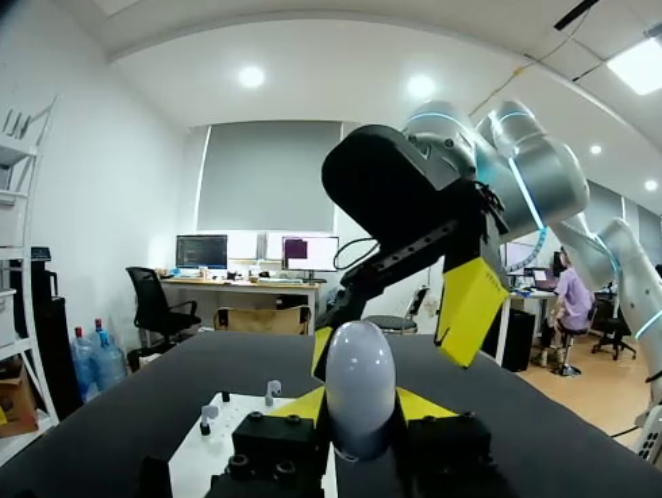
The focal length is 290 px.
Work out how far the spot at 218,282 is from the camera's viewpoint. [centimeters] 231.8cm
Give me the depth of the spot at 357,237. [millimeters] 2912mm
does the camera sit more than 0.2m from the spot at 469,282 No
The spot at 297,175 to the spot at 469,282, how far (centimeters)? 298.5cm
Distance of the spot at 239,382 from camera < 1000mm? Yes
